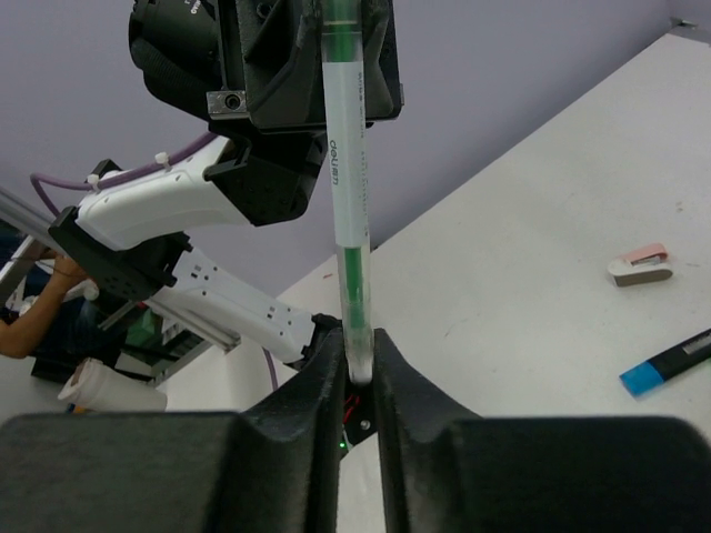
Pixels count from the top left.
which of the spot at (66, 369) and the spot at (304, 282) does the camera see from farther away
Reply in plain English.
The spot at (66, 369) lies farther out.
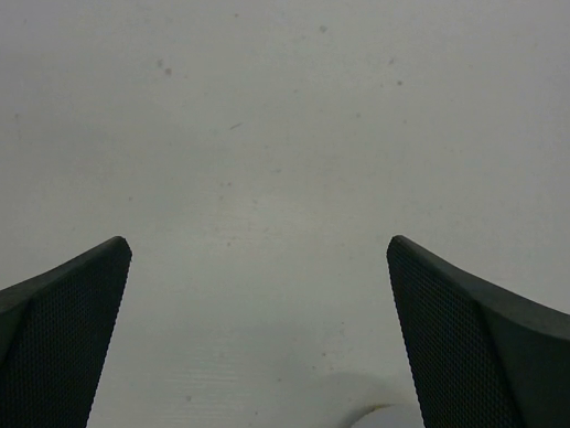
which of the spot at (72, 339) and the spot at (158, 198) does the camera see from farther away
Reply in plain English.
The spot at (158, 198) lies farther out.
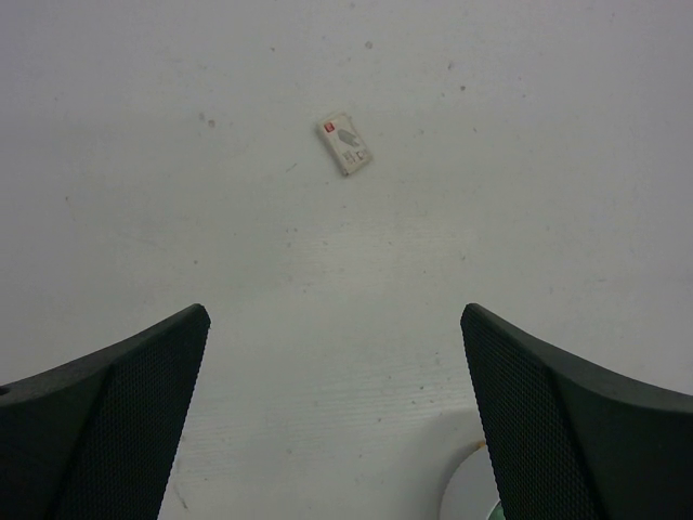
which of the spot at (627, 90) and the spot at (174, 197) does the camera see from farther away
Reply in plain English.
The spot at (627, 90) lies farther out.
